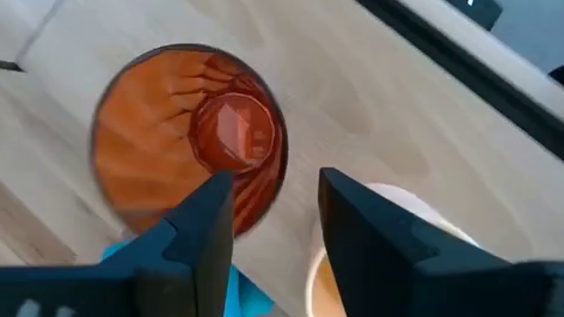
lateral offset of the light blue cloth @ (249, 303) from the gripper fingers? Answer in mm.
left 8
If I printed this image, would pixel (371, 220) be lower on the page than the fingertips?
yes
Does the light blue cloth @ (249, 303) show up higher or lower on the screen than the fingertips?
lower
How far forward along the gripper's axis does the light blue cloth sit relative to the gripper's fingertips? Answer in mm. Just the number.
122
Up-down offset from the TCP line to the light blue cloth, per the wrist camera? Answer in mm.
down 171
